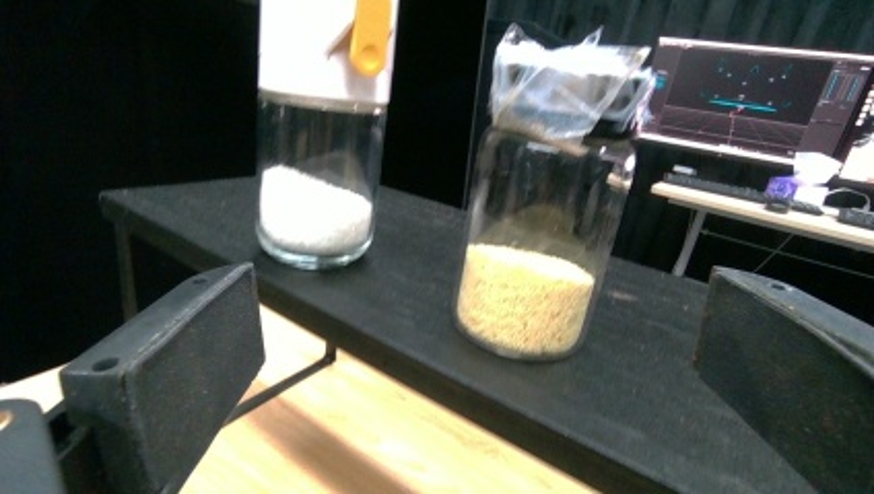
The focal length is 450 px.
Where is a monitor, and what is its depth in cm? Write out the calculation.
Position in the image: (757, 103)
Opposite edges: (752, 161), (762, 47)
Size in the image = √((762 − 752)² + (161 − 47)²) = 114 px
Actual size ≈ 36.2 cm
Distance from the camera = focal length × actual size / size in the image = 450 × 36.2 / 114 = 142.9 cm
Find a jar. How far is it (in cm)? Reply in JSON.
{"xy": [551, 190], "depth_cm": 15.0}
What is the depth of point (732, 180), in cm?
161.0
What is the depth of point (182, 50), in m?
1.018
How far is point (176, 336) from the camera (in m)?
0.065
